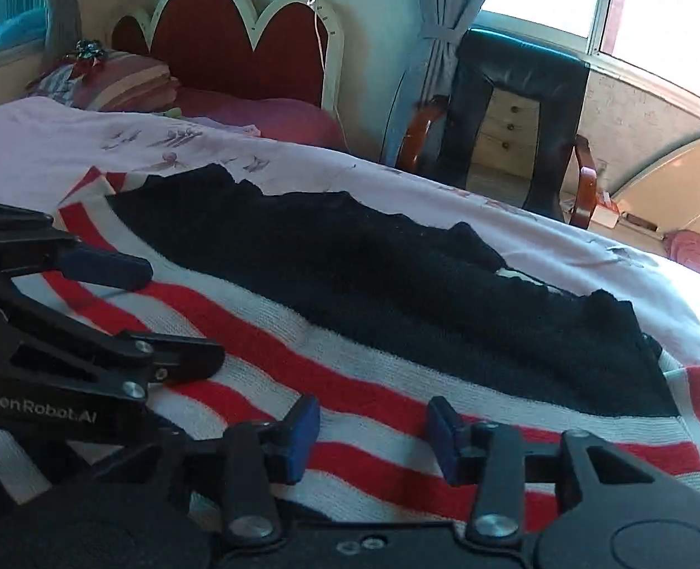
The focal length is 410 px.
Q1. Check: the spot at pixel (43, 416) nearer than 6in to camera? True or false?
A1. True.

Q2. From the camera's point of view, how much farther is the spot at pixel (376, 105) than the spot at pixel (565, 140) (inches)?
A2. About 12.8in.

Q3. I'd like to know which is nearer the camera: the spot at pixel (513, 179) or the spot at pixel (387, 120).
A3. It looks like the spot at pixel (513, 179) is nearer.

Q4. Of the spot at pixel (265, 518) and the spot at pixel (328, 235), which is a longer way from the camera?
A4. The spot at pixel (328, 235), I'd say.

Q5. Between the spot at pixel (43, 416) and the spot at pixel (513, 179), how far is it (inches)?
A5. Straight line: 54.7in.

